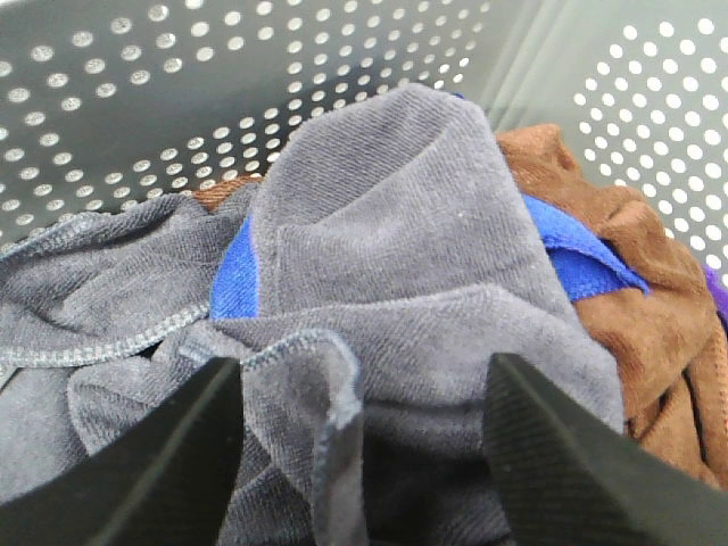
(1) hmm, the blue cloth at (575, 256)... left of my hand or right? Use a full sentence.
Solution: To center on the blue cloth at (575, 256), the arm must translate right.
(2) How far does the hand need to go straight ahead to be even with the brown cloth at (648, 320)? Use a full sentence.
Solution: To be level with the brown cloth at (648, 320), the gripper must still advance 0.068 metres.
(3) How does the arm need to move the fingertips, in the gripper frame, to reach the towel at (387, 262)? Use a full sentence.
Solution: For the jaws to reach the towel at (387, 262), they need to travel 0.008 metres to the right, 0.010 metres up and 0.052 metres forward.
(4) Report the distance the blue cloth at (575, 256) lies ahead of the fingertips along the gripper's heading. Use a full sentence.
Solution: Only counting the approach direction, the blue cloth at (575, 256) is forward of the fingertip plane by 0.075 metres.
